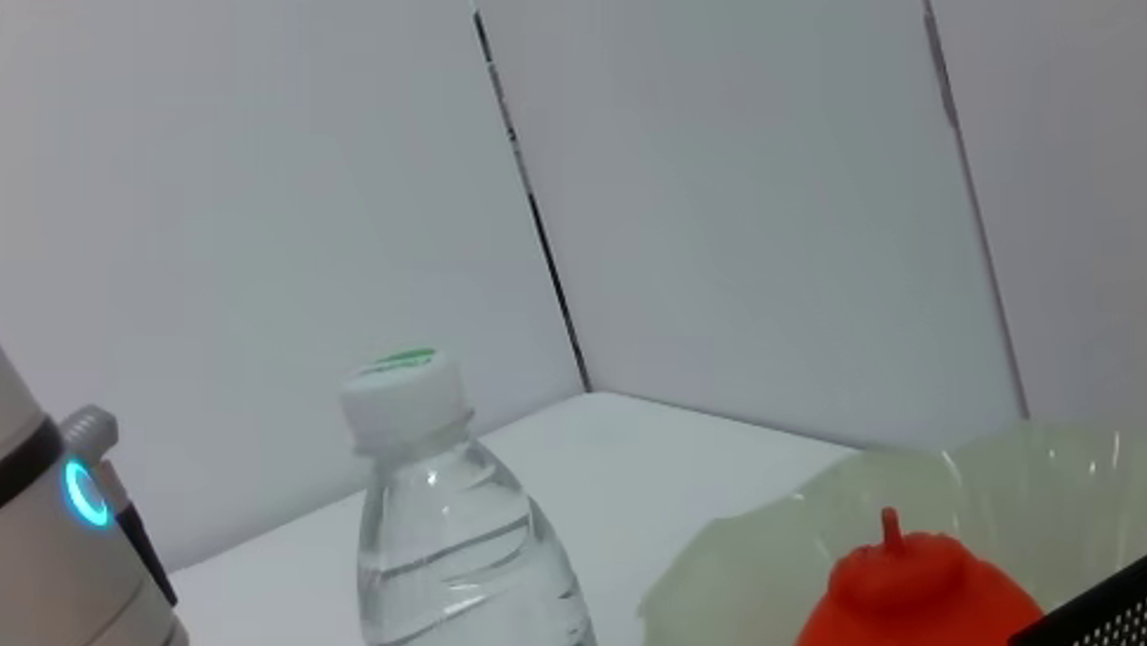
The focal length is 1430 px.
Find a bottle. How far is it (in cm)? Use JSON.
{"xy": [471, 604], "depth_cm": 37.7}
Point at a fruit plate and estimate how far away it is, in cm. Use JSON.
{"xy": [1115, 493], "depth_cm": 51.4}
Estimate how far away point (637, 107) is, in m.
0.797
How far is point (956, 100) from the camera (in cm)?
58.9
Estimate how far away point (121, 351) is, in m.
0.828
